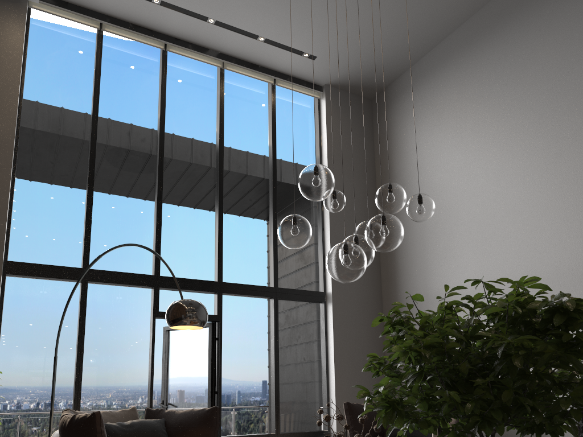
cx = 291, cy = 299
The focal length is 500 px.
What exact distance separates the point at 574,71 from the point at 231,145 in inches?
174

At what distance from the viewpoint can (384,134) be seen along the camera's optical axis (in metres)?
8.21

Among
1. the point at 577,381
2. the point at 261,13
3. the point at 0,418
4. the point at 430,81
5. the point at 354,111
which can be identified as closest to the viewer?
the point at 577,381

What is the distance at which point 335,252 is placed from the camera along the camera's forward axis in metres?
2.80

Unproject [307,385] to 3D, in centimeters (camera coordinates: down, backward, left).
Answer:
(126, -729, -23)

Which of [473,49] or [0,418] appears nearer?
[0,418]

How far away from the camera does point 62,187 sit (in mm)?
6126

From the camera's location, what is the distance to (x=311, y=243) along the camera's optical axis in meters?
7.77

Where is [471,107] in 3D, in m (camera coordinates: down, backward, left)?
(-2.55, -6.60, -2.39)

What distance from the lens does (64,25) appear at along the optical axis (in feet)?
21.3

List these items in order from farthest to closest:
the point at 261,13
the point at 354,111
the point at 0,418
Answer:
the point at 354,111, the point at 261,13, the point at 0,418

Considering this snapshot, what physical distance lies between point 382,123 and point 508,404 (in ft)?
27.8

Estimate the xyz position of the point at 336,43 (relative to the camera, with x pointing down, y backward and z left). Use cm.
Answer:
(-370, -719, -64)

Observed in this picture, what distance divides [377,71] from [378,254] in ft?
9.42

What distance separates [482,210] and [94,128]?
5034 mm

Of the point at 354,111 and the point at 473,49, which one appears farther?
the point at 354,111

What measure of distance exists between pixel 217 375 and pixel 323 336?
1.78m

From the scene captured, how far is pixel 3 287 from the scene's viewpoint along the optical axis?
5533mm

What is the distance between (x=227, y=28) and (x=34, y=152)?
3085 mm

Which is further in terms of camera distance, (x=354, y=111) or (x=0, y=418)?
(x=354, y=111)

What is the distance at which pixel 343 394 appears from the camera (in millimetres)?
7254

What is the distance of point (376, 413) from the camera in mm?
6151

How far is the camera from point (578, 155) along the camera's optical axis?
5.26m
